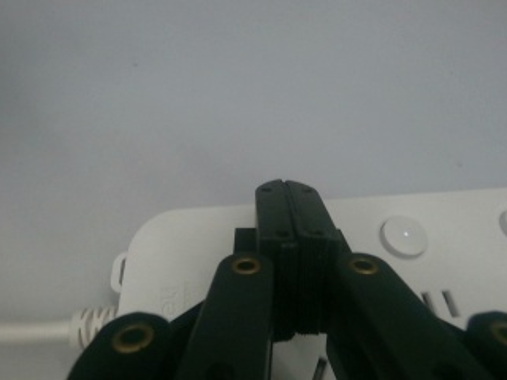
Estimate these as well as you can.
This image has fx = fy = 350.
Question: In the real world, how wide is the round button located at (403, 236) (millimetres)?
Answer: About 15 millimetres.

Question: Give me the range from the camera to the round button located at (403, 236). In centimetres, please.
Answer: About 11.5 centimetres.

